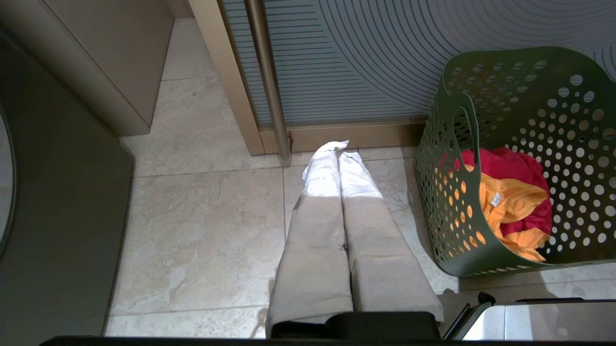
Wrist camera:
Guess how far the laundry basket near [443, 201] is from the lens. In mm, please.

564

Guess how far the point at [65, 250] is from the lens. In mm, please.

545

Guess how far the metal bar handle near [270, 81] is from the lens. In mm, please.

493

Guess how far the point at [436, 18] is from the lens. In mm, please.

494

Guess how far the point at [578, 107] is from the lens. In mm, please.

561

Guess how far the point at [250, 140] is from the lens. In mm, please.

758

